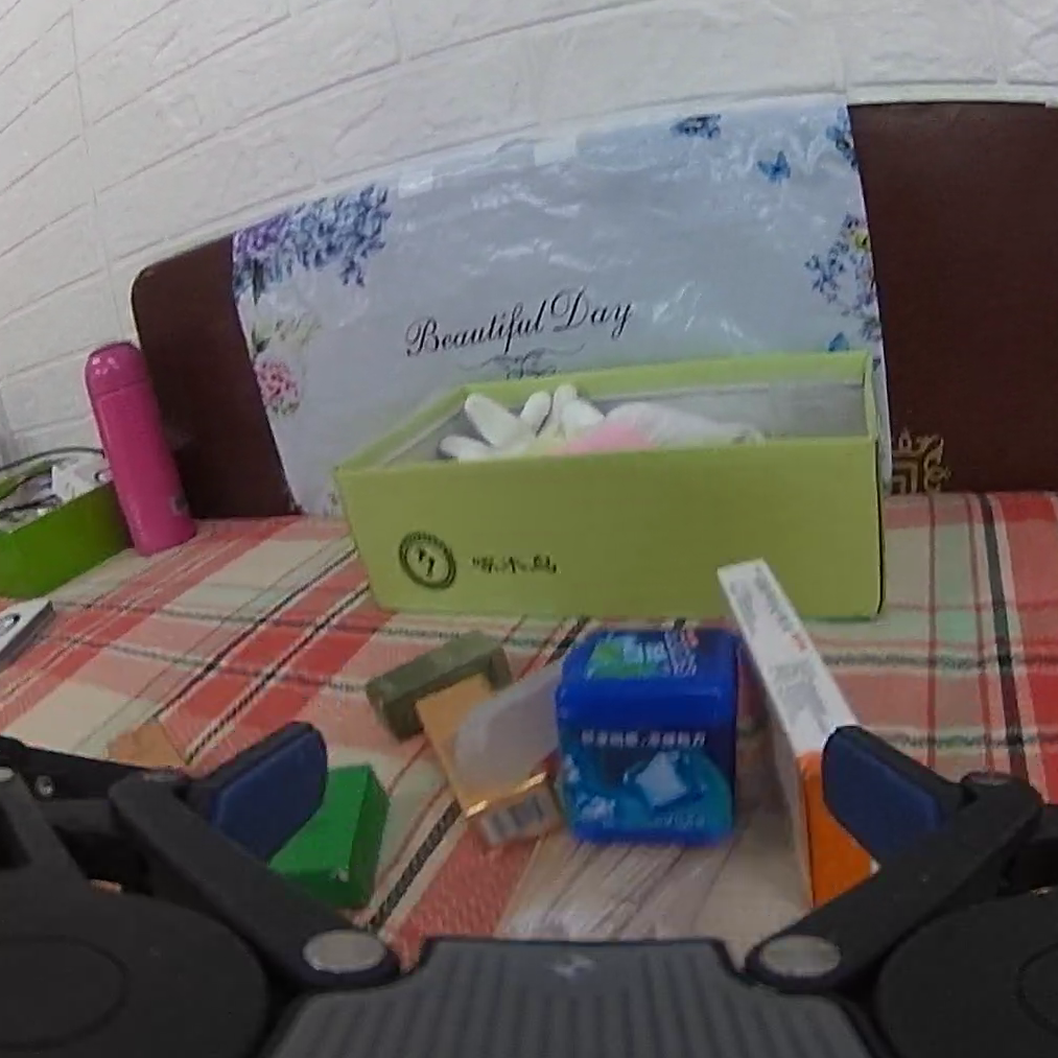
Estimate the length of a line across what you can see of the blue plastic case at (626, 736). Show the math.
Physical size ≈ 5.3 cm
Opposite edges: (559, 736), (735, 736)
Size in the image = 735 - 559 = 176 px
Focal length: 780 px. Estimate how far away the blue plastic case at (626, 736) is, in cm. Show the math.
Depth = focal length × physical size / size in the image = 780 × 5.3 / 176 = 23.5 cm
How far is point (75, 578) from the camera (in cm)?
61.5
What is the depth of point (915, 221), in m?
0.398
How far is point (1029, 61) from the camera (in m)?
0.344
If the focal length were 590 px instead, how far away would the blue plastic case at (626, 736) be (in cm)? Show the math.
Depth = focal length × physical size / size in the image = 590 × 5.3 / 176 = 17.8 cm
